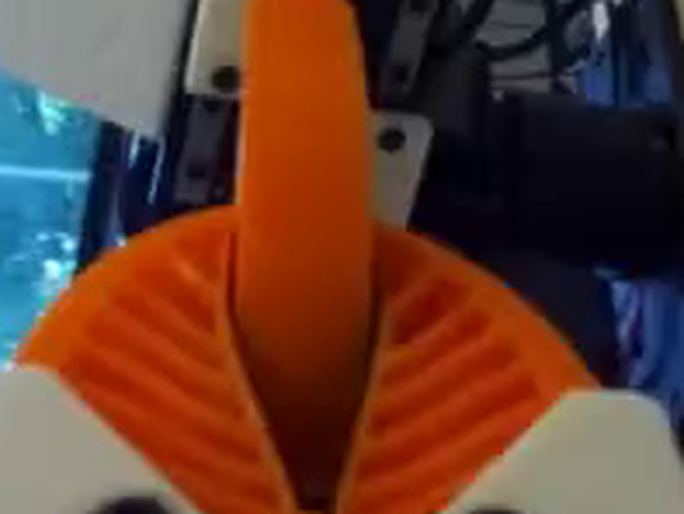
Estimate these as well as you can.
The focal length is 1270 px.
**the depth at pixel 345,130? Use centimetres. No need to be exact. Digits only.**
16

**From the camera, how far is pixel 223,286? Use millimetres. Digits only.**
150

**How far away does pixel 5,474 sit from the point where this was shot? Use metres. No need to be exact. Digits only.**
0.12

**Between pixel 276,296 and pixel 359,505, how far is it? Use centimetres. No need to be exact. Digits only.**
3

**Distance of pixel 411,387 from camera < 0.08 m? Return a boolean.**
False

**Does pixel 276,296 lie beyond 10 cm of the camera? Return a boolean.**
True

